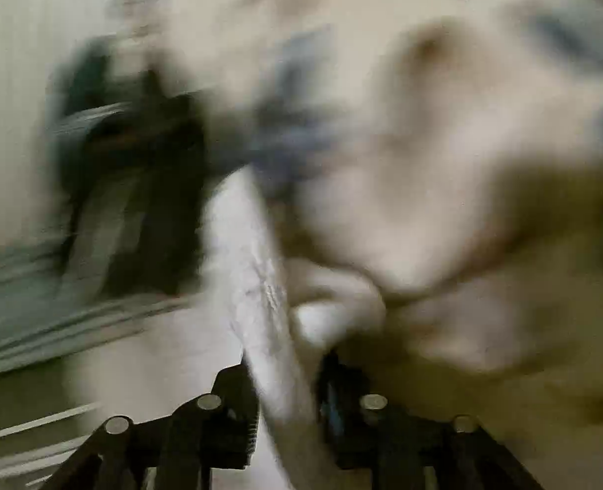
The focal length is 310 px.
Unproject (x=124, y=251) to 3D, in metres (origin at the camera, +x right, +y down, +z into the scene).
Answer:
(-0.219, 0.006, 0.335)

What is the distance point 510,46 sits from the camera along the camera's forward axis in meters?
0.069

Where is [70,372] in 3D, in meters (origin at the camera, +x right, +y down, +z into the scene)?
(-1.414, 0.762, 1.351)

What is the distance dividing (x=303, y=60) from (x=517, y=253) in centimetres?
14.1

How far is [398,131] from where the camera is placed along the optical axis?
0.392 ft

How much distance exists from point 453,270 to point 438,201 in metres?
0.029

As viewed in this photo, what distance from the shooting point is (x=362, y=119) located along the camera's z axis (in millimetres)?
131

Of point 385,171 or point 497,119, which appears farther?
point 385,171

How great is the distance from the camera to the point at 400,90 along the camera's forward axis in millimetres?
111

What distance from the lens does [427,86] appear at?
0.101 meters

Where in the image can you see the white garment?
(261, 295)

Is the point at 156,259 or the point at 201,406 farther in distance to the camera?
the point at 156,259

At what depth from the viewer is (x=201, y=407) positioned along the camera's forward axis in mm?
74

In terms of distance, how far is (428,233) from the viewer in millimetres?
122

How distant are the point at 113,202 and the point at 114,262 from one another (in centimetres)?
9.2

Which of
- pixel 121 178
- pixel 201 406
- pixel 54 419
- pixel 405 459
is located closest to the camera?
pixel 405 459

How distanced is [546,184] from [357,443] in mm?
97

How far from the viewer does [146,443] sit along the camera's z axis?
0.060m
